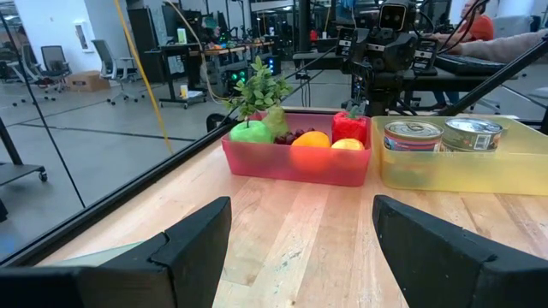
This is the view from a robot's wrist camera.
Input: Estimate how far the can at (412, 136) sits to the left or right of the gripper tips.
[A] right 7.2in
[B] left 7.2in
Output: [A] right 7.2in
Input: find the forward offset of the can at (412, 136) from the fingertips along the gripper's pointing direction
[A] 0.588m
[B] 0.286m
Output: [B] 0.286m
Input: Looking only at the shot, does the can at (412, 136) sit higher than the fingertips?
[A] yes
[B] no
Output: [A] yes
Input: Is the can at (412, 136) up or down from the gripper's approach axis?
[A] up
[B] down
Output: [B] down
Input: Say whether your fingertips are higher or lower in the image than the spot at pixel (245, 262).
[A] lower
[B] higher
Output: [B] higher
